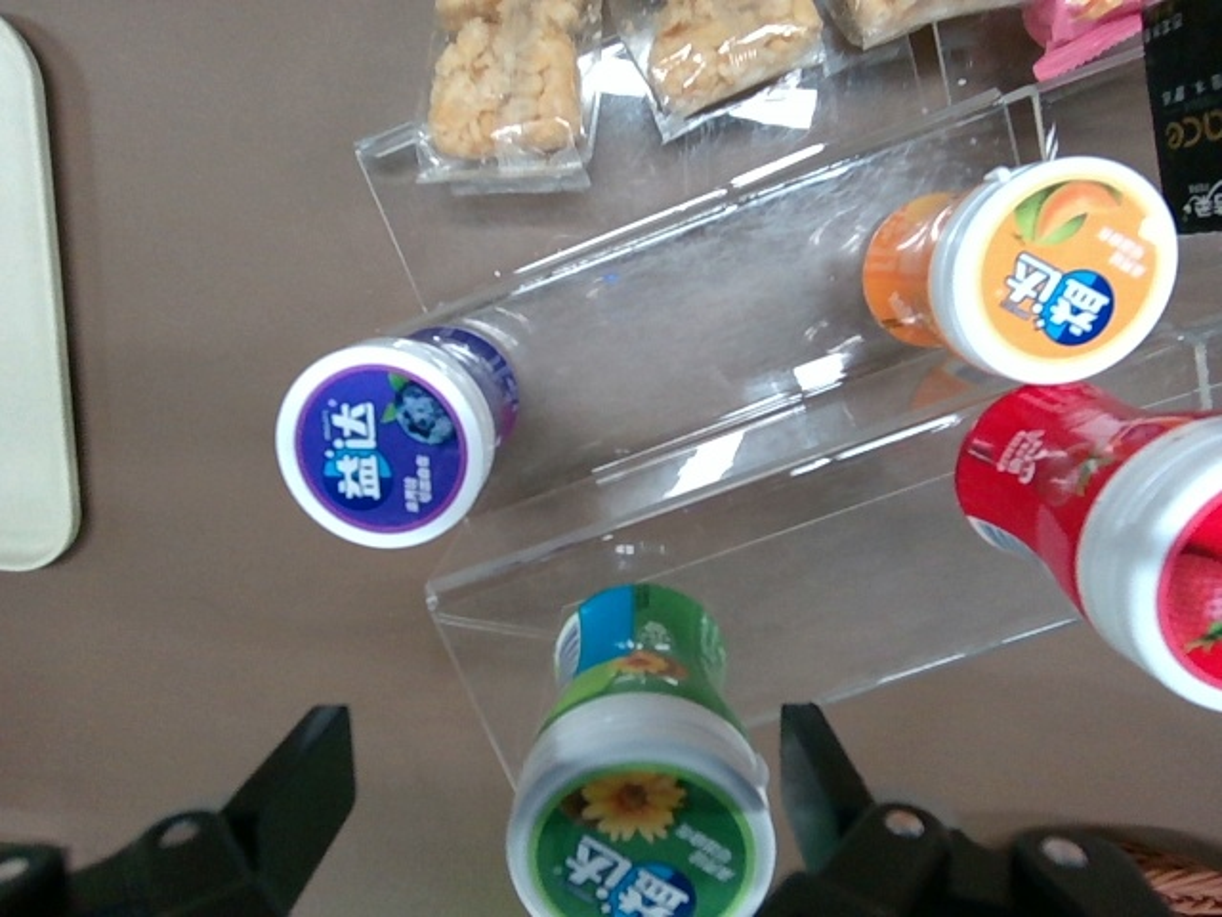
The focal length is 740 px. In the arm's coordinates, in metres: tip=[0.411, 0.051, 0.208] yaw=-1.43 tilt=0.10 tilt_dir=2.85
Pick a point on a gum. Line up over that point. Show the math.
Gum: at (638, 814)
Going straight down, the gripper lands at: (573, 712)
Offset right in the picture ≈ 0.013 m
Offset up in the picture ≈ -0.014 m
Picture right, in the arm's axes = (cos(yaw), sin(yaw)) = (cos(-1.43), sin(-1.43)) = (0.140, -0.990)
Picture up, in the arm's axes = (-sin(yaw), cos(yaw)) = (0.990, 0.140)
Move = offset right × picture right + offset up × picture up = 0.013 × (0.140, -0.990) + (-0.014) × (0.990, 0.140) = (-0.012, -0.015) m
Target = tip + move = (0.411, 0.051) + (-0.012, -0.015) = (0.399, 0.036) m
Distance to move = √((-0.012)² + (-0.015)²) = 0.019 m
Lined up to begin with (within 0.02 m)? 0.019 < 0.02, so yes
